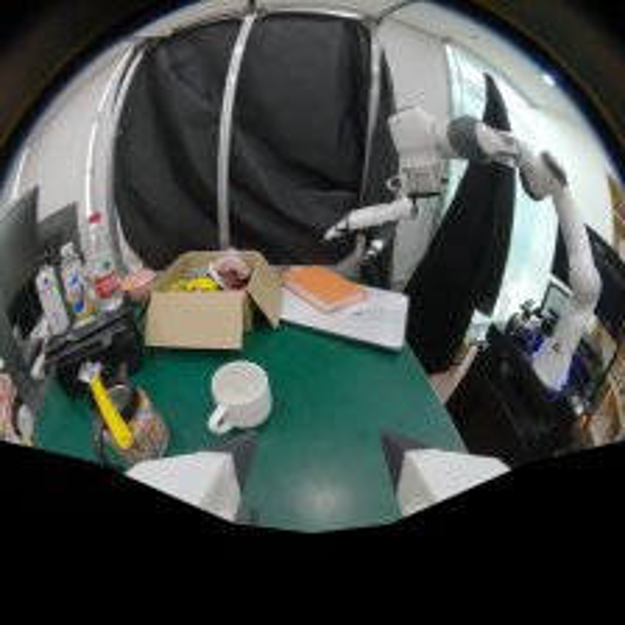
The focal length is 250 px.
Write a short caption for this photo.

A robot's gripper faces a green table holding a white mug, a cardboard box and other items, with a white robot arm off to the right.

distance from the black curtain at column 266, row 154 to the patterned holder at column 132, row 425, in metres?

Best guess: 0.862 meters.

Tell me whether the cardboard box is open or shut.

The cardboard box is open, with things visible inside it.

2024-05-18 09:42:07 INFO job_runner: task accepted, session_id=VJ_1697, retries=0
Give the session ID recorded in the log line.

VJ_1697

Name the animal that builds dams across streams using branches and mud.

The beaver

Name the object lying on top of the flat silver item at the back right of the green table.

It is a book with an orange cover.

